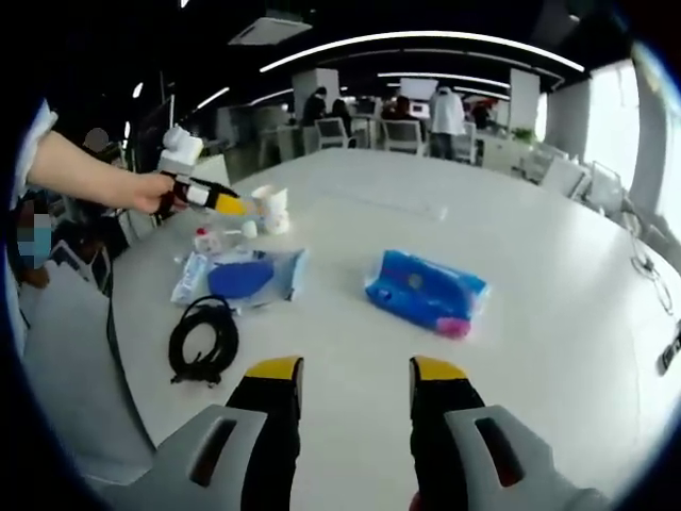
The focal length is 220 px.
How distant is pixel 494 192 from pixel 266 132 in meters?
4.93

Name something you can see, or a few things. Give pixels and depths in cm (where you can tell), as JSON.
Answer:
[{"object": "black cable coil", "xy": [203, 339]}, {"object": "cup", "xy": [271, 207], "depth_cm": 37.3}, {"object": "blue wipes pack", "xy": [426, 290], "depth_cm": 26.2}, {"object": "blue pouch", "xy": [250, 277], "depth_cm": 29.9}]

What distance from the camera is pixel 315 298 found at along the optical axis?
27.6 cm

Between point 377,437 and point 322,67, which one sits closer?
point 377,437

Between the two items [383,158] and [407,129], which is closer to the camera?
[383,158]

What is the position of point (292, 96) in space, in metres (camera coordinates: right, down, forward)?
(-1.373, -3.707, 3.985)

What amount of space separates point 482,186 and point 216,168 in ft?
7.08

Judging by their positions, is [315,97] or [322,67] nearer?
[315,97]

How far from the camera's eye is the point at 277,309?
0.26 m

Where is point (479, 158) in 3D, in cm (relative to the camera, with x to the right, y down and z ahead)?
(164.6, -132.4, 237.9)

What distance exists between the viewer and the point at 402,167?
756mm

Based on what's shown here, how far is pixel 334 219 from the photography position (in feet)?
1.46

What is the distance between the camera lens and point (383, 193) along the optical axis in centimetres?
55.2

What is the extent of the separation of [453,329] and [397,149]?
2.73 metres

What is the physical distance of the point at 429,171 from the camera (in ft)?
2.37

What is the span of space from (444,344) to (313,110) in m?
3.56

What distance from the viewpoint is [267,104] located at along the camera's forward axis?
12.603ft

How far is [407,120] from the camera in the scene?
2.17 m
